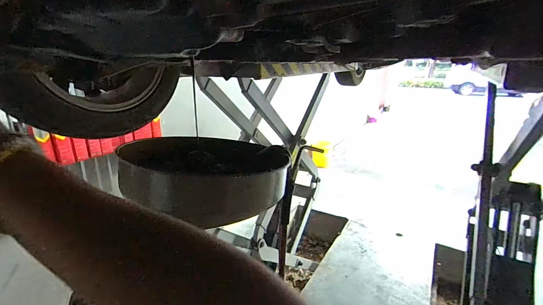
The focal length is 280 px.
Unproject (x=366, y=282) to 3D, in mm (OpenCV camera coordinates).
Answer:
(741, 1015, 2220)

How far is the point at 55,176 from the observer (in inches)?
7.61

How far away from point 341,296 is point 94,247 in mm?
2272

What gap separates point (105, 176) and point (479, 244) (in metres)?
1.407

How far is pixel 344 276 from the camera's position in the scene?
2.291 metres

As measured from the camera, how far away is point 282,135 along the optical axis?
1.839 m

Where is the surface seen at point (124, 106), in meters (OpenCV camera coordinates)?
(-0.514, -0.160, 0.990)

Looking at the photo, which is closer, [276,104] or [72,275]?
[72,275]

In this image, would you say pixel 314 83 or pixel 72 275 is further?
pixel 314 83

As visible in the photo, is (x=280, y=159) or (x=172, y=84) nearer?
(x=280, y=159)

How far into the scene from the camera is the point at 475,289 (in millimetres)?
1104

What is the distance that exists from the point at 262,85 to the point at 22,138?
214.4cm

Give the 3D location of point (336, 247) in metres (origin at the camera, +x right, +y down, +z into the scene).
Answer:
(0.592, 0.871, 2.594)

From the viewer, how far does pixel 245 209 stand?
650 millimetres

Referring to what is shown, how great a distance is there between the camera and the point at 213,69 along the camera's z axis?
141.1 cm

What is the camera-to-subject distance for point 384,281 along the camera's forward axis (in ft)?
7.345

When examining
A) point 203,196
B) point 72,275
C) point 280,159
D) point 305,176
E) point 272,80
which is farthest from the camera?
point 305,176

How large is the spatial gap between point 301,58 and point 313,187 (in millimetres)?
1959

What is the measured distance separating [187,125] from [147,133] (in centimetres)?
27.3

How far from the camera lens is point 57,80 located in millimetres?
897

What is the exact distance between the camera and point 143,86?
3.315 feet

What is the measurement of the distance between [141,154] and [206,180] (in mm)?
316

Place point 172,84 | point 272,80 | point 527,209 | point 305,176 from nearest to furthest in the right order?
point 172,84
point 527,209
point 272,80
point 305,176
